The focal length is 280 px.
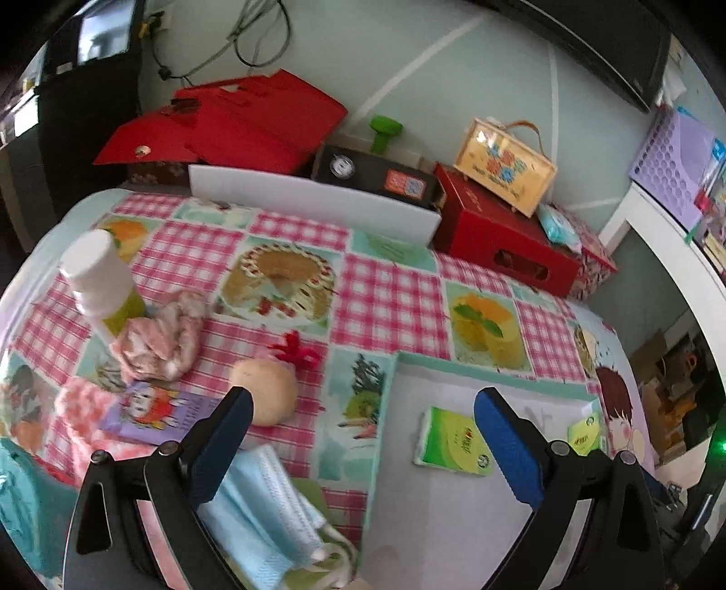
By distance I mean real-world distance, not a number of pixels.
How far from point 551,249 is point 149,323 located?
2.072 ft

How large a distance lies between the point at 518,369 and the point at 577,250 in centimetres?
39.3

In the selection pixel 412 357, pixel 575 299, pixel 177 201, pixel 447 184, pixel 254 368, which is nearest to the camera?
pixel 254 368

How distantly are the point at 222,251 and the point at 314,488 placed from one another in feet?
0.84

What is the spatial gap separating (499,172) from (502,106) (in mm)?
196

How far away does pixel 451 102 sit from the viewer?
476mm

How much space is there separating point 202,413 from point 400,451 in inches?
5.95

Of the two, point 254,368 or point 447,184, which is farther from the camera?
point 447,184

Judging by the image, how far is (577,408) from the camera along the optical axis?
26.2cm

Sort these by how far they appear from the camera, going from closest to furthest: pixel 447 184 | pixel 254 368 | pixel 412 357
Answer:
pixel 254 368 → pixel 412 357 → pixel 447 184

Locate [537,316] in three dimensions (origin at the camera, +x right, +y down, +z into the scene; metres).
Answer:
(0.261, 0.006, 0.354)

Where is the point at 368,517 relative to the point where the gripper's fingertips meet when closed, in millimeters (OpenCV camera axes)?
(4, 93, 9)

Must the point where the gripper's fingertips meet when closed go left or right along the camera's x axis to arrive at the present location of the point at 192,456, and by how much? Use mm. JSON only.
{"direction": "left", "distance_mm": 48}

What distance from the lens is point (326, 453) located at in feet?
0.61

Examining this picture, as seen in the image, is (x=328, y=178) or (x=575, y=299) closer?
(x=328, y=178)

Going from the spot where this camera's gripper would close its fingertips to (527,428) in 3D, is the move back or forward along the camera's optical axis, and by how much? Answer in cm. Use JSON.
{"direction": "back", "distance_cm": 5.6}

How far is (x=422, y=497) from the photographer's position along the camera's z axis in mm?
176

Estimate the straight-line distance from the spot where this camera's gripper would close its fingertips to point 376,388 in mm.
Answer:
107

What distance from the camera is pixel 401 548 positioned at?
0.15 metres

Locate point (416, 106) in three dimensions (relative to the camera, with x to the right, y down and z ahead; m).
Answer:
(0.123, -0.465, 0.497)

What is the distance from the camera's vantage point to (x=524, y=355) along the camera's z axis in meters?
0.30

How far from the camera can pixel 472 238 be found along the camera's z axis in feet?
1.44

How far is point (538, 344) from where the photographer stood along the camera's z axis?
32.0 centimetres

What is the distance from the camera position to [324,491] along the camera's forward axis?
0.17m

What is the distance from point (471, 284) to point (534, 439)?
30.6 cm

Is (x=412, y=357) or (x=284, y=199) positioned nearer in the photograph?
(x=412, y=357)

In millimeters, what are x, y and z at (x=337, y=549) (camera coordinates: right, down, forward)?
(-14, 134, 114)
